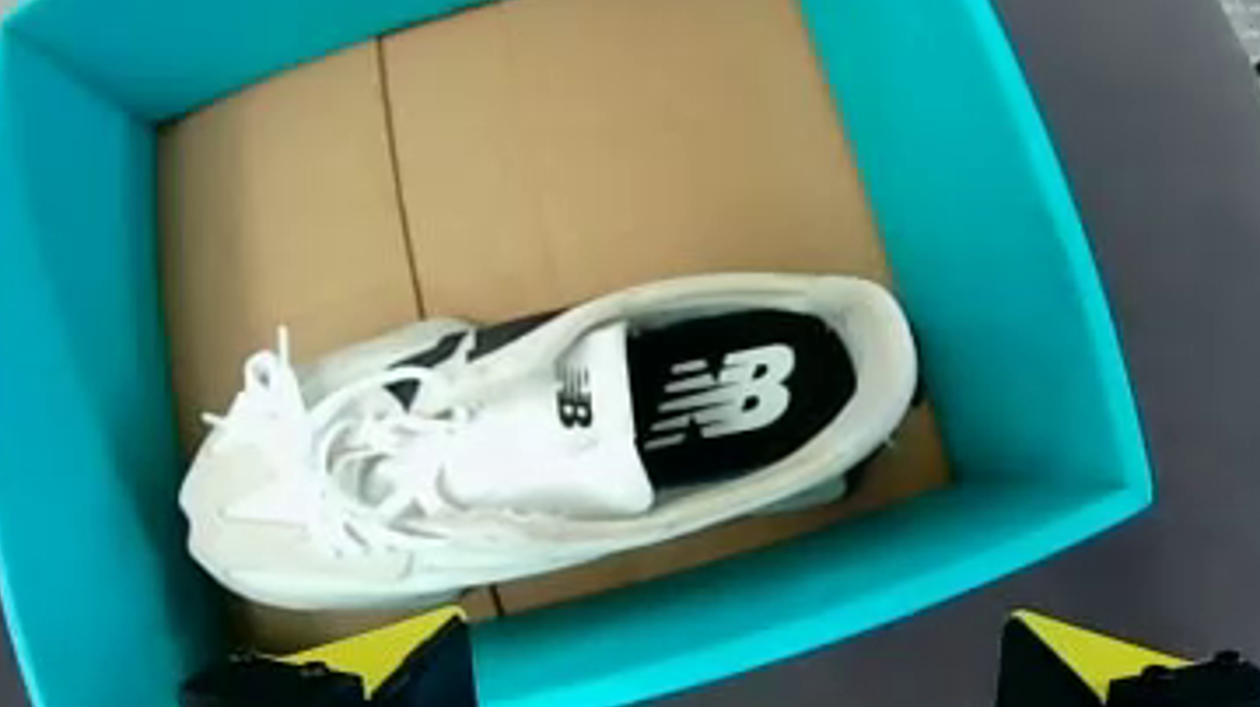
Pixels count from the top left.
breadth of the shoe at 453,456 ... 0.072 m
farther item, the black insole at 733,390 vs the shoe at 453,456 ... The black insole
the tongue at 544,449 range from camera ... 0.203 m
